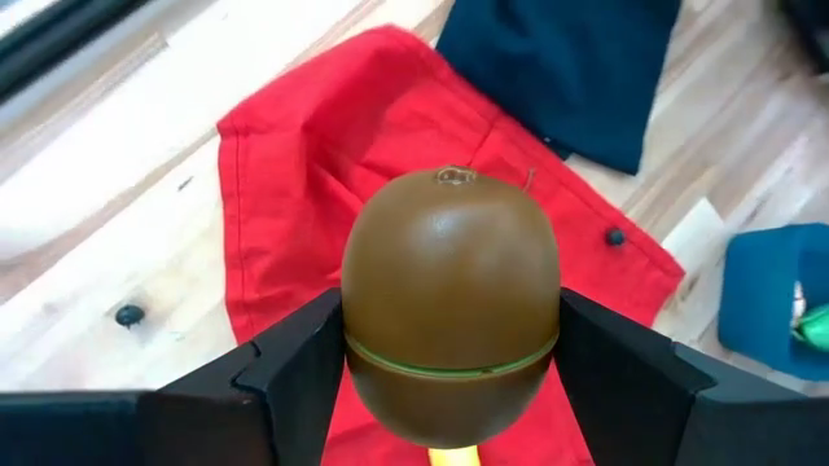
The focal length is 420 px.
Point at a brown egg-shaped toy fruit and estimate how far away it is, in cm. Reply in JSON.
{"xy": [451, 291], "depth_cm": 7.9}
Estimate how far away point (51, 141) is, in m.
0.275
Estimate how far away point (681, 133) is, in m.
0.392
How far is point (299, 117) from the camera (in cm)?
27.7
